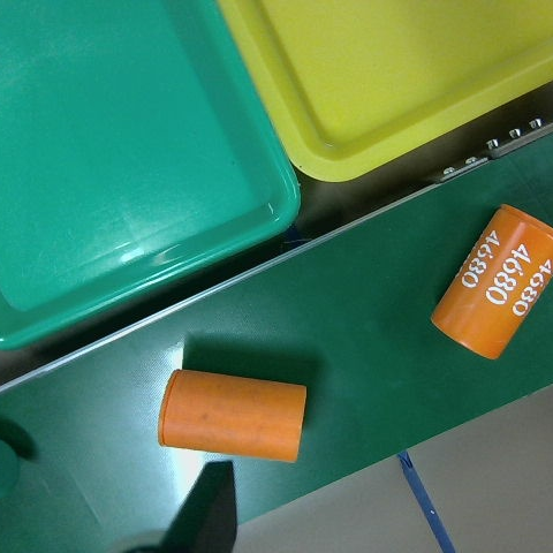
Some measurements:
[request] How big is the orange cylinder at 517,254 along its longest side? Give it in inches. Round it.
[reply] 3 inches
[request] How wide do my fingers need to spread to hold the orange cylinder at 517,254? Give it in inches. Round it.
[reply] 2 inches
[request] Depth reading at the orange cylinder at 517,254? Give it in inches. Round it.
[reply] 12 inches
